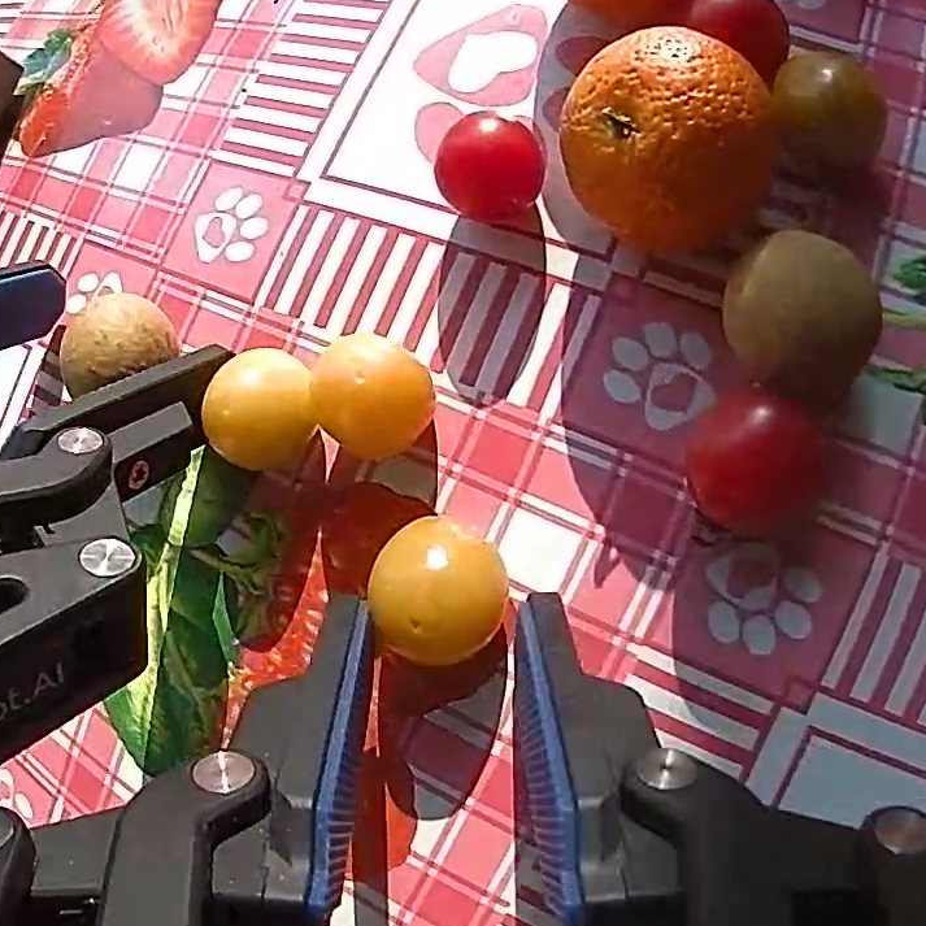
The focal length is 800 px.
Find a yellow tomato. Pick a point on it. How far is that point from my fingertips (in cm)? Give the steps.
Where the fingertips would meet: at (445, 639), depth ≈ 12.9 cm
Yellow tomato: at (438, 586), depth ≈ 11.9 cm
Forward = object depth - fingertip depth = 11.9 - 12.9 = -1.0 cm
Right of the fingertips ≈ -0.1 cm
Down from the fingertips ≈ -1.1 cm
Distance = √(forward² + right² + down²) = √((-1.0)² + (-0.1)² + (-1.1)²) = 1.5 cm
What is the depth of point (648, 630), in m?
0.124
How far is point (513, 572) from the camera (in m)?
0.133
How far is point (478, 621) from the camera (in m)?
0.120
